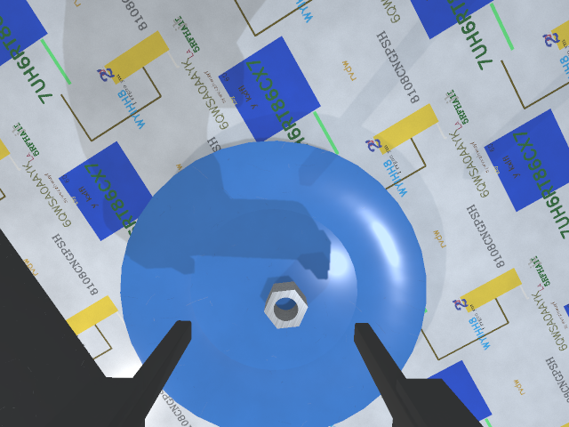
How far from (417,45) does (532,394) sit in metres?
0.34

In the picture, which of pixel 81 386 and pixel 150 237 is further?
pixel 81 386

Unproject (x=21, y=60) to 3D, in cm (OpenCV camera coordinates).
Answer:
(-22.4, -13.1, 17.7)

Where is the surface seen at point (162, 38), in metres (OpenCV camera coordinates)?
(-0.103, -0.147, 0.175)

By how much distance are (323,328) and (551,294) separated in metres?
0.21

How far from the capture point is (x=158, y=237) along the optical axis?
177mm

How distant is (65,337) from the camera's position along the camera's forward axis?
1.468 feet

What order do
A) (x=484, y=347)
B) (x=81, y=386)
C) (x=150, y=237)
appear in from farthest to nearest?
1. (x=81, y=386)
2. (x=484, y=347)
3. (x=150, y=237)

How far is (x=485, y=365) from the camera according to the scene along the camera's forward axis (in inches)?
7.83

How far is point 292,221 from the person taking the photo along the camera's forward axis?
0.603 ft

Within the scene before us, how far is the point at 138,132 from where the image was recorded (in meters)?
0.18

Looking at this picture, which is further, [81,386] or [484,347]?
[81,386]

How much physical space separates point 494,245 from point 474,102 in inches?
5.02

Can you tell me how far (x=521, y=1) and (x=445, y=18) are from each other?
6.3 centimetres

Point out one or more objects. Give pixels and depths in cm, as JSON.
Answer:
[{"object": "nut", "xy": [285, 315], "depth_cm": 18.2}, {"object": "plate", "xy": [258, 244], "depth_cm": 18.6}]

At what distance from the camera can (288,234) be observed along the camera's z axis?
0.606 ft

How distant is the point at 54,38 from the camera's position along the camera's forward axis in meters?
0.17

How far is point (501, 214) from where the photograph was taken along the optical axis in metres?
0.19
